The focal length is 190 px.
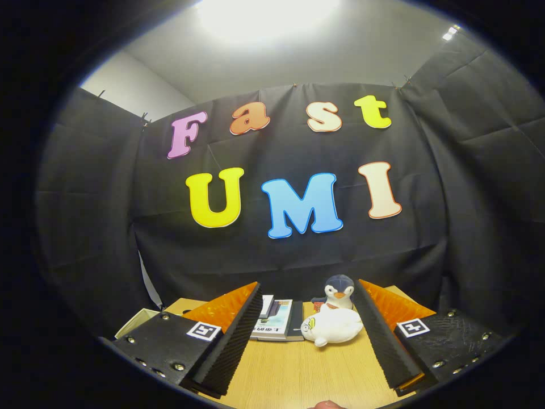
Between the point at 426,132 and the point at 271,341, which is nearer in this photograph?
the point at 271,341

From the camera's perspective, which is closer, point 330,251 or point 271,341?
point 271,341

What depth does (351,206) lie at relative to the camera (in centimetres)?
80.7

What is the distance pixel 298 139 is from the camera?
2.954 ft

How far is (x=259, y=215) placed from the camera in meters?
0.90

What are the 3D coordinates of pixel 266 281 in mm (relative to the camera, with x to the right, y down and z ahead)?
(-44, 437, 860)

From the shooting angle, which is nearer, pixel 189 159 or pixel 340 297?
pixel 340 297

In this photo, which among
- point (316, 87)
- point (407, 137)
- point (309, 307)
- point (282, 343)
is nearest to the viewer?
point (282, 343)

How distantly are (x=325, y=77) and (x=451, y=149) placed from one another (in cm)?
176.2

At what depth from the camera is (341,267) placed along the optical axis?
0.78 metres

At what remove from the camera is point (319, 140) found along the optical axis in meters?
0.88

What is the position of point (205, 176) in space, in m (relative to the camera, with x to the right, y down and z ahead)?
(-0.375, -0.176, 0.974)

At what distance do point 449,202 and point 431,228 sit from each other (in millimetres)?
191

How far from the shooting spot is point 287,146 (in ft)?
2.97

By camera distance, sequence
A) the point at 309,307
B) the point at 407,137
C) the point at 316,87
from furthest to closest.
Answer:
the point at 316,87 > the point at 407,137 > the point at 309,307

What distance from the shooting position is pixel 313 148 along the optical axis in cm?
87.9

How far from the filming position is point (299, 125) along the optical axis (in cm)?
91.1

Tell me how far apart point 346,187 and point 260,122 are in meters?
0.63

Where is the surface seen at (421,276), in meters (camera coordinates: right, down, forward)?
(0.734, 0.422, 0.650)

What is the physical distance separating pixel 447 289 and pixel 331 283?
742 mm

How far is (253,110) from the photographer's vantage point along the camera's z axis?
0.99 meters

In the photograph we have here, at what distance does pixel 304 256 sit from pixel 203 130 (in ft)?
3.32

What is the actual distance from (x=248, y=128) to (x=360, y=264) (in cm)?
100.9
